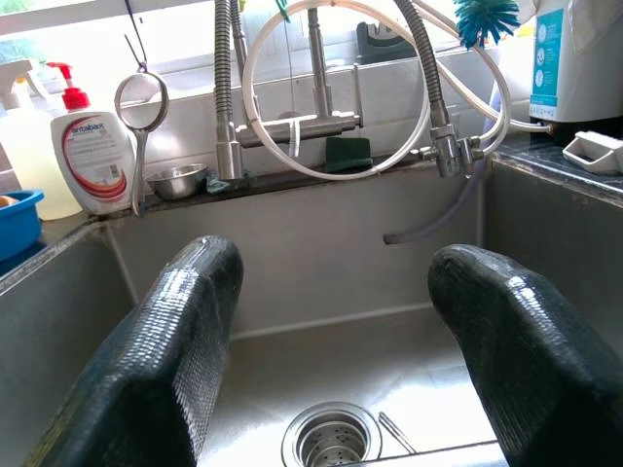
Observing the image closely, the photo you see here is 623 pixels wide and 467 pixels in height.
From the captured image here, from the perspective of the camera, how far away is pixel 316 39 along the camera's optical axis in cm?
47.1

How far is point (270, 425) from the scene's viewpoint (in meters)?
0.45

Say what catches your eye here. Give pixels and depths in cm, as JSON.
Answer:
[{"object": "drain", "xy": [329, 438], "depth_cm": 42.6}]

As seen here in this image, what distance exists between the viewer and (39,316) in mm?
380

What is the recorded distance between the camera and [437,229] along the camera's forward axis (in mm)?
549

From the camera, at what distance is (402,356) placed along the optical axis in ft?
1.70

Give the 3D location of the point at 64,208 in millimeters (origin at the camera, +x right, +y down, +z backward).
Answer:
(-337, -31, -530)

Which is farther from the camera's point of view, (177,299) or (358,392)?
(358,392)

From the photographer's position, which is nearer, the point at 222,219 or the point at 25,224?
the point at 25,224

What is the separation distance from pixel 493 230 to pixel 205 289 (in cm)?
50.8

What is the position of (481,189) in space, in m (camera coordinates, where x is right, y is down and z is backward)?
(0.224, -0.056, -0.523)

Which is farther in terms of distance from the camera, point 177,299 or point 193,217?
point 193,217

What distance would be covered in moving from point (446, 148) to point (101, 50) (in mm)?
463

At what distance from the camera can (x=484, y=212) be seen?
52.9 centimetres

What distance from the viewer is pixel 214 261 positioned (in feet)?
0.27

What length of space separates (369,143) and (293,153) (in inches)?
5.04

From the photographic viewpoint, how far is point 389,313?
1.968 ft

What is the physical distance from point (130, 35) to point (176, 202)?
231mm
